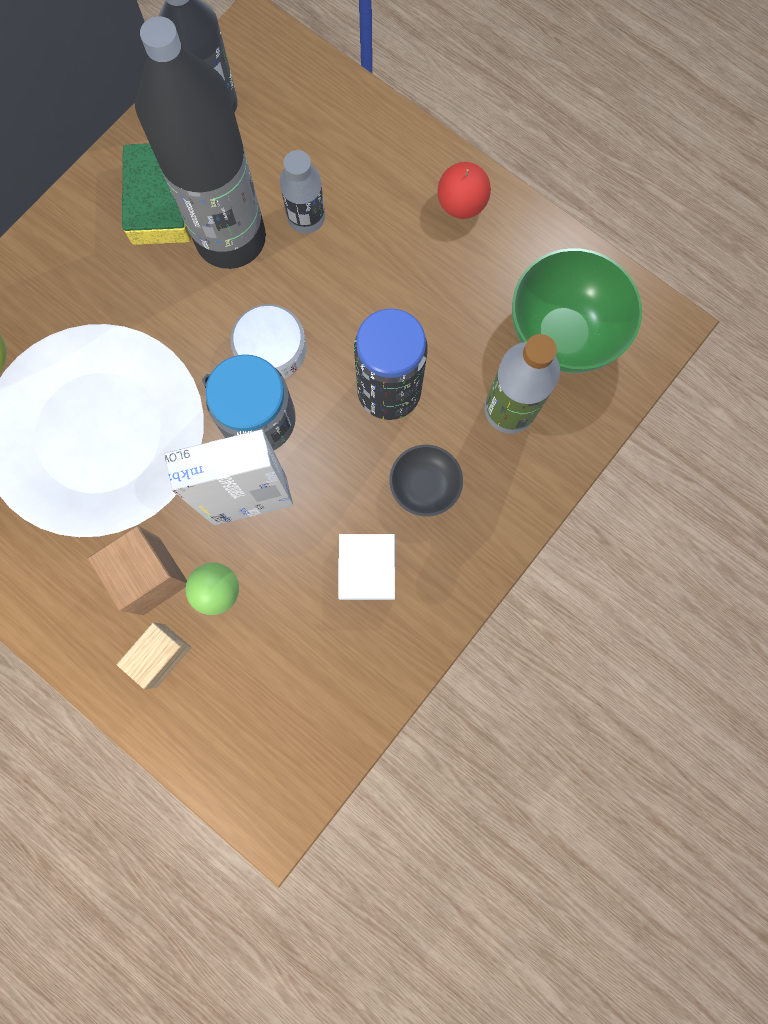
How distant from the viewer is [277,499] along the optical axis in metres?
0.829

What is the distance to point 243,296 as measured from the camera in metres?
0.927

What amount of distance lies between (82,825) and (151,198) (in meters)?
1.288

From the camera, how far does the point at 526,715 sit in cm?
164.9

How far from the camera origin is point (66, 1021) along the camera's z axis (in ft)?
5.024

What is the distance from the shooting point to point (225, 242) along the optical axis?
87.6 centimetres

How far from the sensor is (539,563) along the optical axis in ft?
5.616

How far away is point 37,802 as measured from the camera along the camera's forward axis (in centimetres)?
161.0

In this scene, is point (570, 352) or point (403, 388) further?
point (570, 352)

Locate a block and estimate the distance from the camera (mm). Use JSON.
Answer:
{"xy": [153, 656], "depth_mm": 797}

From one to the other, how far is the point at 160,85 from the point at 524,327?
457 millimetres

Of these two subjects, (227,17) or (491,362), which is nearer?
(491,362)

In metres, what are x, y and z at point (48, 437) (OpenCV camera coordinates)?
(-0.388, -0.086, 0.888)

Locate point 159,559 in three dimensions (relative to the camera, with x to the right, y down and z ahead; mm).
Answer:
(-229, 49, 784)

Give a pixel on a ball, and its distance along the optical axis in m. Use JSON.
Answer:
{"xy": [212, 588], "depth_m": 0.803}

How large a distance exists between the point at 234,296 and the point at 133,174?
0.609 ft

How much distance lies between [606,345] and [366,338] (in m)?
0.311

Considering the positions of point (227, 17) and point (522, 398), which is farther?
point (227, 17)

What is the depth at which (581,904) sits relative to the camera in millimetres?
1577
